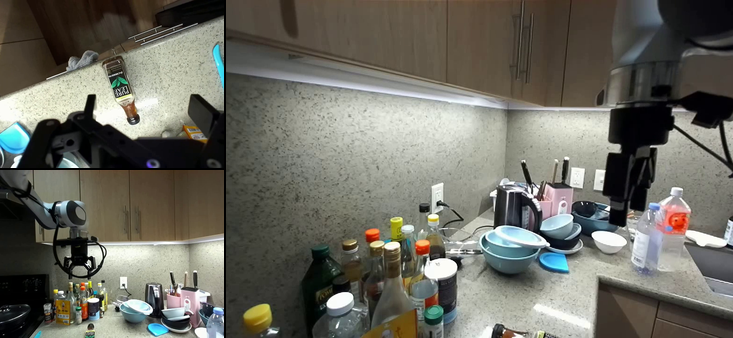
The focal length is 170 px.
**What depth does the camera see the blue knife located at (x=222, y=72) at? Give it in cm.**
53.2 centimeters.

**Is the point at (x=34, y=104) less than 100 centimeters away from where the picture was taken? (Y/N)**
Y.

**distance from camera to the point at (x=30, y=16)? Give it in cm.**
114.9 centimeters.

**What is the distance between the camera and the point at (x=25, y=28)? Give it in cm.**
101.5 centimeters.

**Is the point at (x=96, y=143) at a shallower depth than the point at (x=61, y=9)? (Y/N)**
Y.

**Give me the range from the camera to the point at (x=127, y=98). Give it in cm.**
49.7 centimeters.

**Could you tell me how far apart the blue knife located at (x=222, y=72) and the point at (x=96, y=143) really are? Give it in cm.**
56.7 centimeters.

**Estimate depth: the point at (x=97, y=27). Give it in cm.**
129.9 centimeters.

